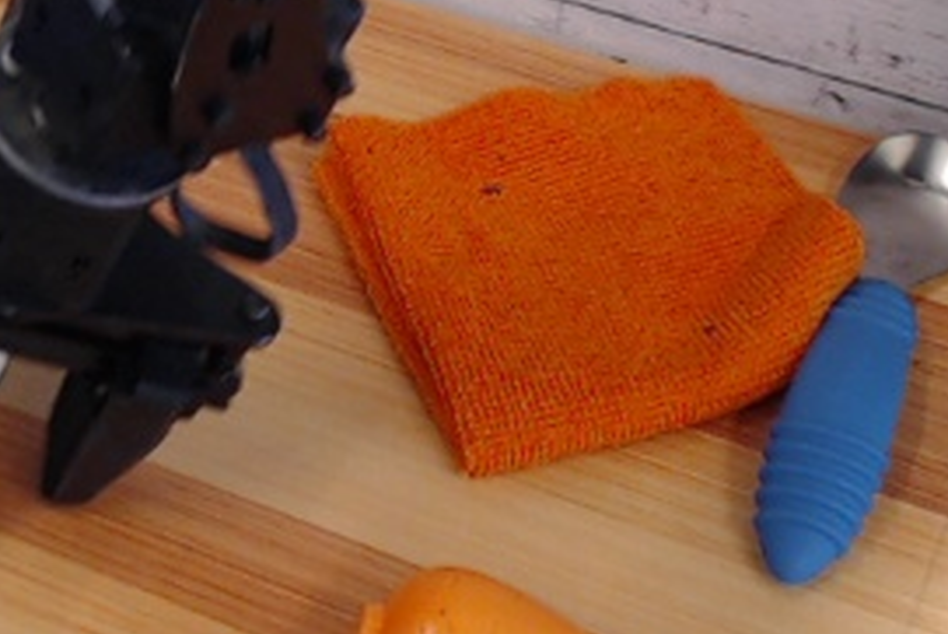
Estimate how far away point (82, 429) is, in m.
0.43
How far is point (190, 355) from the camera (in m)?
0.41
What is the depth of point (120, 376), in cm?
41.0
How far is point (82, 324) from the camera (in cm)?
39.5
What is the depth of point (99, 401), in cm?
41.8
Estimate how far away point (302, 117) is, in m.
0.35
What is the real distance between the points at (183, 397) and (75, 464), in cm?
3.4
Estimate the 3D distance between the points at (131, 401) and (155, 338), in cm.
1.3
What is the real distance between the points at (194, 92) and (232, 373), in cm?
10.5
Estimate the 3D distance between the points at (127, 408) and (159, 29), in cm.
10.3
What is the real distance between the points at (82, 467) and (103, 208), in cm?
9.2
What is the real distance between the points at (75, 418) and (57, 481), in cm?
1.3
